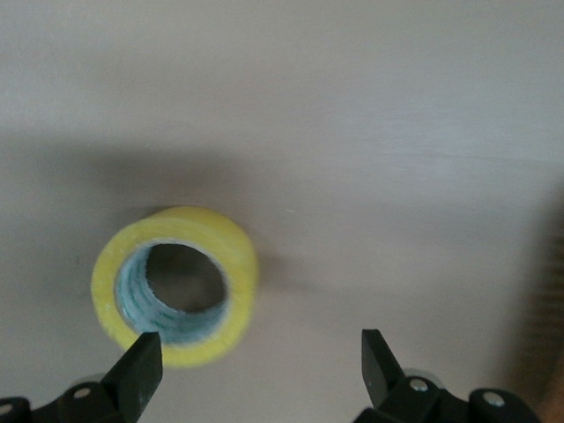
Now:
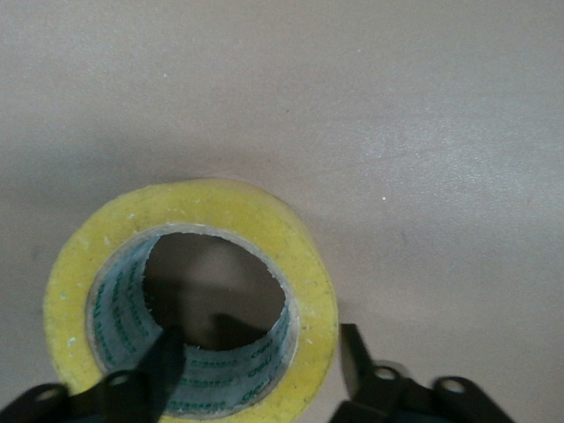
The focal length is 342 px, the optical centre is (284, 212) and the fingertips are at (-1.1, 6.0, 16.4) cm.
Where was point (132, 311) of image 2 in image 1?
[140, 291]
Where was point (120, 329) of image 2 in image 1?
[134, 301]
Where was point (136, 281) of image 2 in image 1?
[141, 272]
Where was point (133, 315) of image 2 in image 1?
[141, 293]
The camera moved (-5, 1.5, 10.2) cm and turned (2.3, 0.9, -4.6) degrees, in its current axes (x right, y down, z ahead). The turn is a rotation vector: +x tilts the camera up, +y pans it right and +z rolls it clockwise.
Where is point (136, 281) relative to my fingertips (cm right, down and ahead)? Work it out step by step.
In image 1: (141, 272)
Lens distortion: small
With the camera's turn undone = (141, 272) rotated by (-2.3, -0.9, 4.6) degrees = (129, 275)
Disparity in x = 129 - 136 = -7 px, too small to triangulate
Depth ≈ 16.3 cm
Right of the camera = (x - centre x) · depth / focal length = (136 - 284) · 16.3 / 342 = -7.1 cm
Down from the camera = (y - centre y) · depth / focal length = (281 - 212) · 16.3 / 342 = 3.3 cm
From the fingertips = (right, down, depth) - fingertips = (-7.1, 3.3, 16.3) - (-1.1, 6.0, 16.4) = (-6.0, -2.7, -0.1) cm
Between the fingers? no
